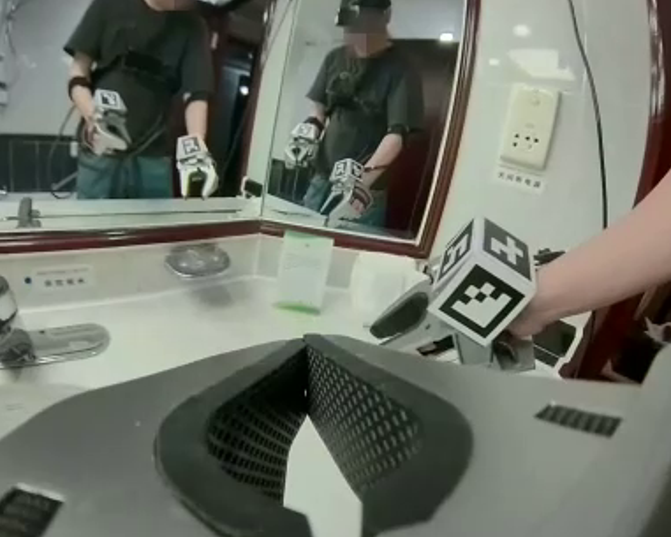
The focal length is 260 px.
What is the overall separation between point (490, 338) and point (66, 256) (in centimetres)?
53.3

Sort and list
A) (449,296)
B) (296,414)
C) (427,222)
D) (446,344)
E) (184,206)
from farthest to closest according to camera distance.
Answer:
1. (184,206)
2. (427,222)
3. (446,344)
4. (449,296)
5. (296,414)

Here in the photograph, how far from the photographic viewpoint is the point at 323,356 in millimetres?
104

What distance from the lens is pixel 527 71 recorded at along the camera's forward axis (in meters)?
0.363

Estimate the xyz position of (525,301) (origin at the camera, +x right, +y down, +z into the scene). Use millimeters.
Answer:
(151, 32, 197)

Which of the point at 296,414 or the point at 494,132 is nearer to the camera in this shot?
the point at 296,414

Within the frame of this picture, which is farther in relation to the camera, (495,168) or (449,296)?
(495,168)

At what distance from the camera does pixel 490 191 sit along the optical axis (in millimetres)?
484

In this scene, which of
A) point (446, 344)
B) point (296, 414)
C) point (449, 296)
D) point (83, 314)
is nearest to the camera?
point (296, 414)

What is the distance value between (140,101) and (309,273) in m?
0.862

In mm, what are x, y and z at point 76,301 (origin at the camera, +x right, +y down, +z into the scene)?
(-408, 79, 320)

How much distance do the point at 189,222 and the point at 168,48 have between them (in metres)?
0.768

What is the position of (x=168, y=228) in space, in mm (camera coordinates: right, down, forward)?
(-279, -58, 388)

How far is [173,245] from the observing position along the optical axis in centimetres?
40.3

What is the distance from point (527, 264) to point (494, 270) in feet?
0.138

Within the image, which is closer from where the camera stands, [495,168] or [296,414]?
[296,414]

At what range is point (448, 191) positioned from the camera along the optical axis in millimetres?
543

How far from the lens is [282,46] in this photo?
0.750 meters

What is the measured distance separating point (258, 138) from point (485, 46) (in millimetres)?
868

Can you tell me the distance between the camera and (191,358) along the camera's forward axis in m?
0.342

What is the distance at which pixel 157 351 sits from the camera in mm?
330

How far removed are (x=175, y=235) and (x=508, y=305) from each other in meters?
0.461

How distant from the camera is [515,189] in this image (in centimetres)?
45.1
